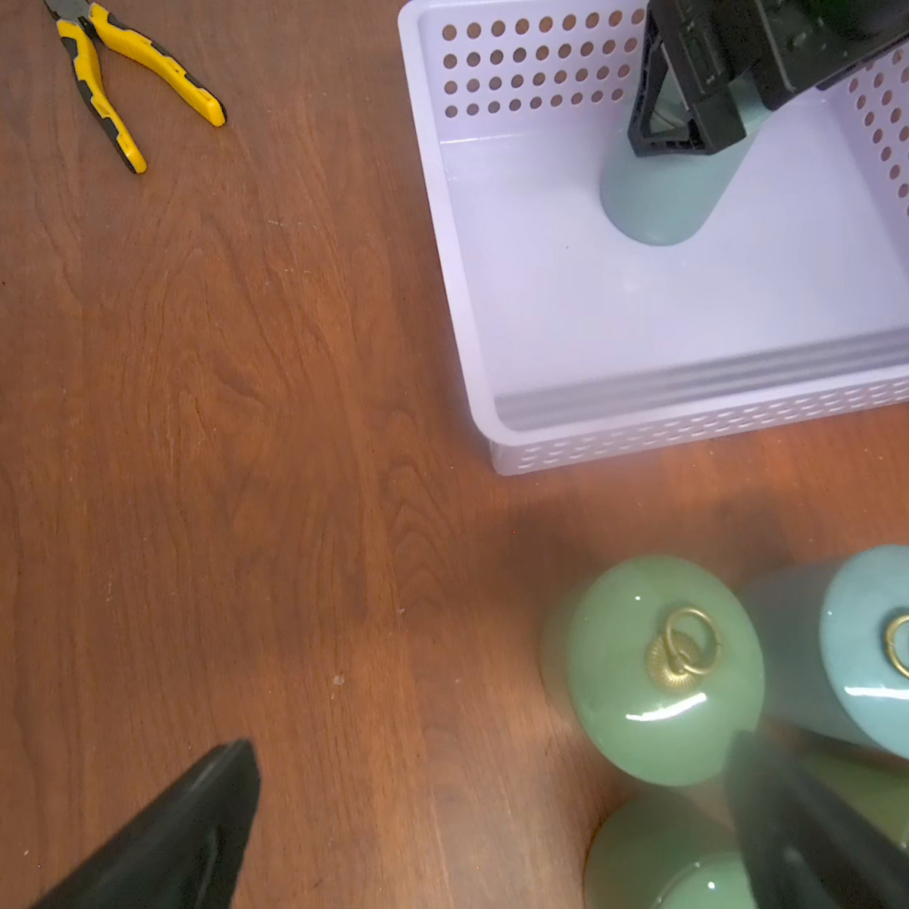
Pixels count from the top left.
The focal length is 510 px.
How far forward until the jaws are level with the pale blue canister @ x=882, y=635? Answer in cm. 8.7 cm
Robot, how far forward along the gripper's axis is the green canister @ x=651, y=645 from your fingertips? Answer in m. 0.079 m
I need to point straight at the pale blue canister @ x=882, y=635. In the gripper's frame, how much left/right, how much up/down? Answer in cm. 15.1 cm to the right / 5.8 cm down
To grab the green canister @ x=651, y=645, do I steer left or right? right
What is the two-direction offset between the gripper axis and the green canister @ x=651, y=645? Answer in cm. 5.7 cm to the right / 5.5 cm down
